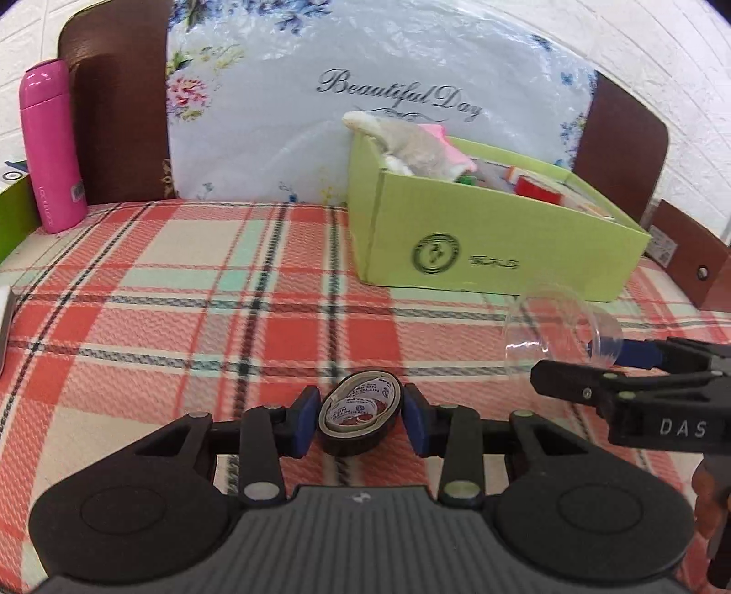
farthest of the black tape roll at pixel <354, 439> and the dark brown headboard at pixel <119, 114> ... The dark brown headboard
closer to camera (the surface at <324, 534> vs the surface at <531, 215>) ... The surface at <324, 534>
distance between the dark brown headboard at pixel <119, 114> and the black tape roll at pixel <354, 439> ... 39.1 centimeters
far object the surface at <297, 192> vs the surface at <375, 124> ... The surface at <297, 192>
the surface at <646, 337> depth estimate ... 26.8 centimeters
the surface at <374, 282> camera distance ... 24.7 centimeters
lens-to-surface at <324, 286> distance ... 24.1 centimeters
